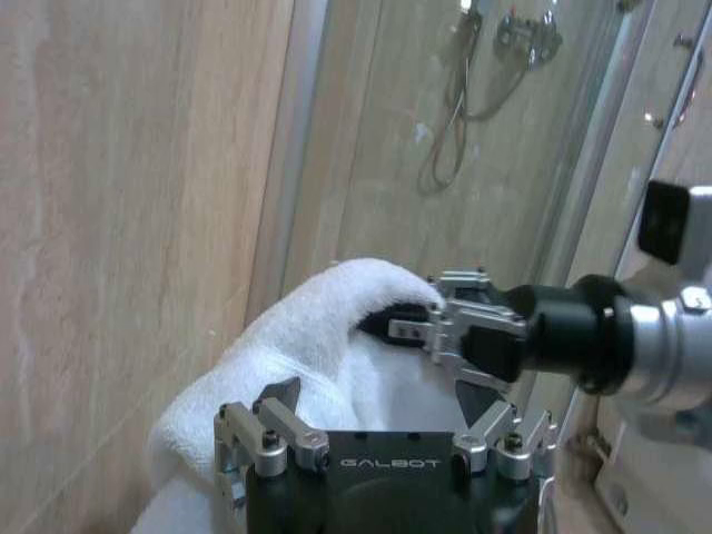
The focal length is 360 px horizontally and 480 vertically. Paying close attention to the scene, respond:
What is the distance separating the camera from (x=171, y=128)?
25.9cm

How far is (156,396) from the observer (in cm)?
32.1

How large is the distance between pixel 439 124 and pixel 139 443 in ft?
1.870

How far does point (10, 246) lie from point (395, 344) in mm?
215

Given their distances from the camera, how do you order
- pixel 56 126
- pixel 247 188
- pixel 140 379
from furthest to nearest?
pixel 247 188
pixel 140 379
pixel 56 126

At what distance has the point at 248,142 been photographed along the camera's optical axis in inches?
16.42

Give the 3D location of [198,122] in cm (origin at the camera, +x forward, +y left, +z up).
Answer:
(29.4, 13.3, 9.2)

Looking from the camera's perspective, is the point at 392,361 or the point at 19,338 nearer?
the point at 19,338

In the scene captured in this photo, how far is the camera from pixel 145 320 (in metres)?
0.279

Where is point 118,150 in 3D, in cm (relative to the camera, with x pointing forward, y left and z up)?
(21.2, 14.4, 5.4)

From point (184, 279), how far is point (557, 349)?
311 mm

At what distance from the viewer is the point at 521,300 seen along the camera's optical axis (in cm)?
26.4

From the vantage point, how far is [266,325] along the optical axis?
0.739 ft

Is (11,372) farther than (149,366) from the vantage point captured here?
No

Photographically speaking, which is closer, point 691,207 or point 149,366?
point 691,207

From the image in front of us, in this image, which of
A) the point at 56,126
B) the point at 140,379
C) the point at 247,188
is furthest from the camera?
the point at 247,188

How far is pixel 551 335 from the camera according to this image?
25.4 centimetres

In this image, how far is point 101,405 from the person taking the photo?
0.811 ft

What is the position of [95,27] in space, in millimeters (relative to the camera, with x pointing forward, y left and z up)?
(179, 133, 92)

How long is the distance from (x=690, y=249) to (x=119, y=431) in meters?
0.415

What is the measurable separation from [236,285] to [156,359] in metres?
0.174

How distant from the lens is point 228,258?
0.426 metres

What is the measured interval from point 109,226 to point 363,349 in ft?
0.565
